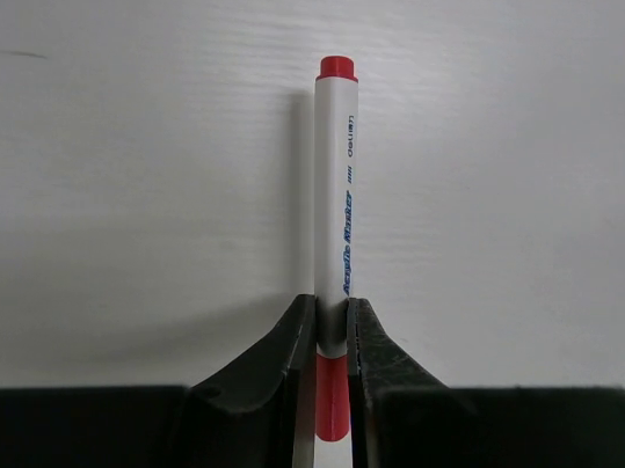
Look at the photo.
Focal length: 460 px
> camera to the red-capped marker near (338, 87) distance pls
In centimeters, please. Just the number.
13.3
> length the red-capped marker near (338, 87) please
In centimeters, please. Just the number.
12.0
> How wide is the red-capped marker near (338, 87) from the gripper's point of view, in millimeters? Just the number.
12
